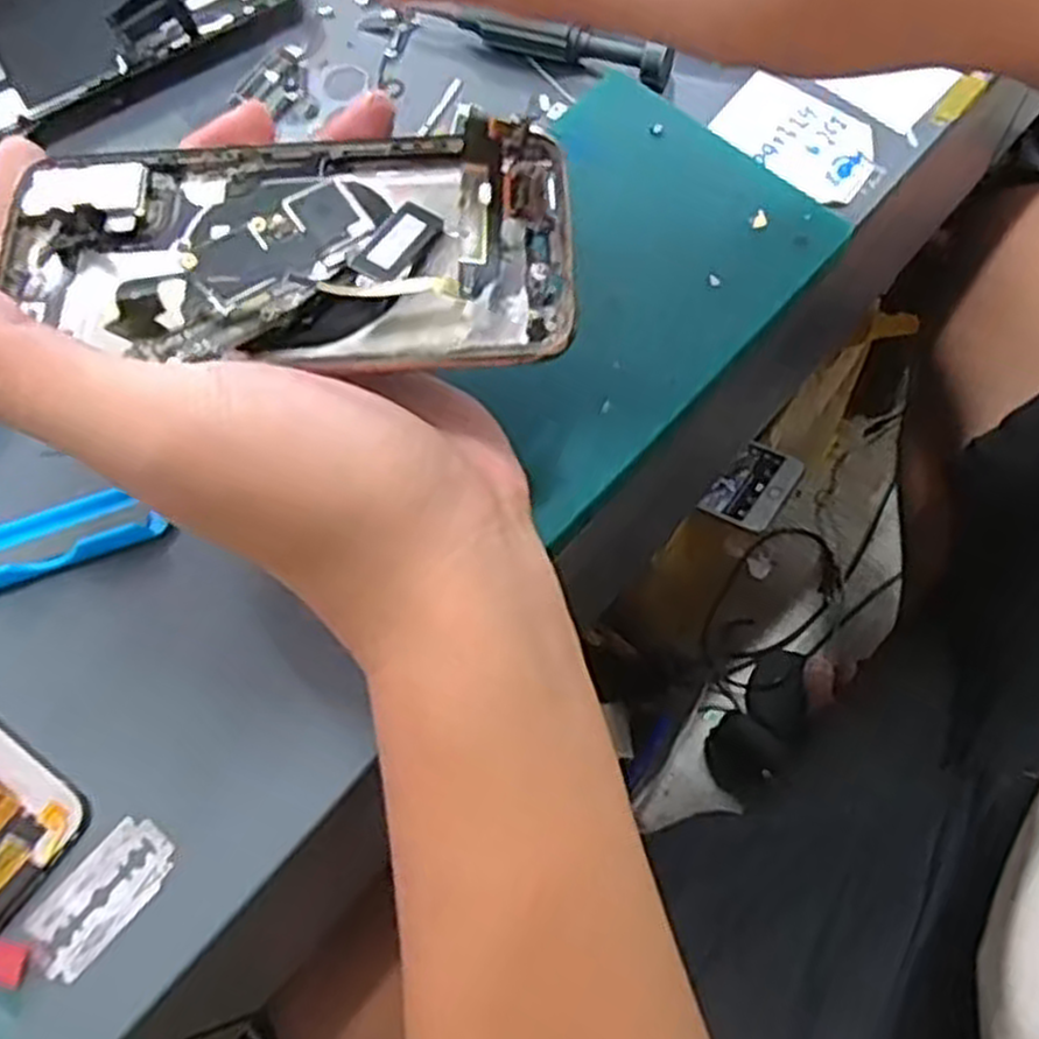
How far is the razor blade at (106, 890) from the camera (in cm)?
25.2
